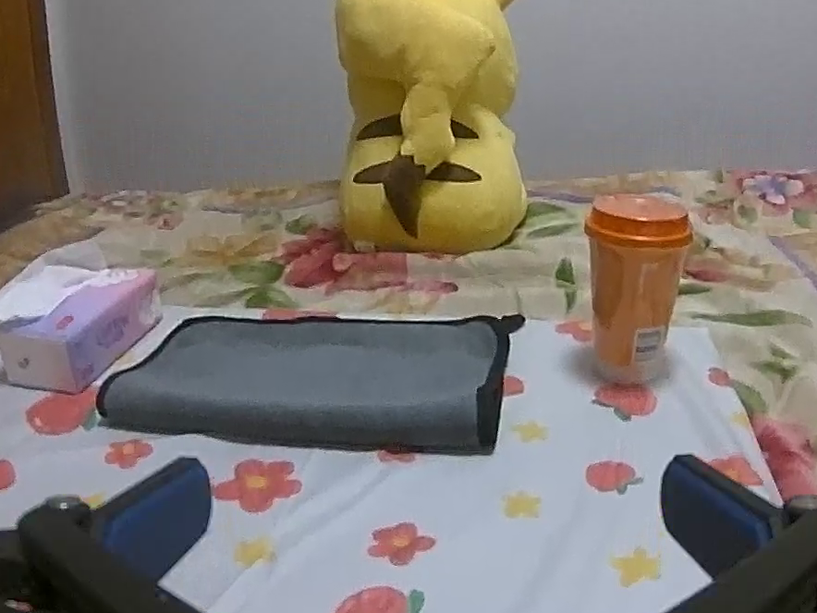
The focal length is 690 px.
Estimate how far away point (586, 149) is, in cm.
180.3
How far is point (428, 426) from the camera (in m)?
0.446
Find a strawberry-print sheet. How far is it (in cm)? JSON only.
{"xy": [536, 544], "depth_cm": 36.4}
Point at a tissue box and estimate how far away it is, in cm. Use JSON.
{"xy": [58, 351], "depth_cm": 50.6}
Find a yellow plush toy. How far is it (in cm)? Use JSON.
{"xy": [433, 177], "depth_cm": 81.4}
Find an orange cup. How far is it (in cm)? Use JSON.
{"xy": [639, 235], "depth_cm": 47.0}
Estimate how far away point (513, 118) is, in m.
1.796
